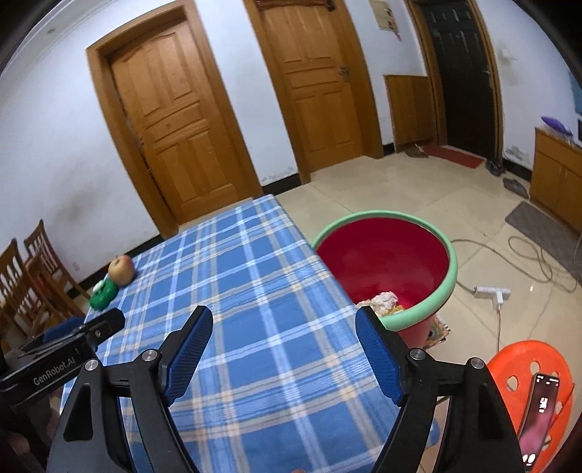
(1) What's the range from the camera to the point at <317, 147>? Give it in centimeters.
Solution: 205.8 cm.
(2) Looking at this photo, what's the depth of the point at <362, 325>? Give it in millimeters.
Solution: 104 mm.
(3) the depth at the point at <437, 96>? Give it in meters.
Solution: 1.709 m.
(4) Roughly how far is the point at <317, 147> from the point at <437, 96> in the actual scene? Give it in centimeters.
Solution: 169.2 cm.
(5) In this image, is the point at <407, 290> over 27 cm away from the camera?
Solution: Yes.
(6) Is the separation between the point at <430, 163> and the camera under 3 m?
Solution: Yes.
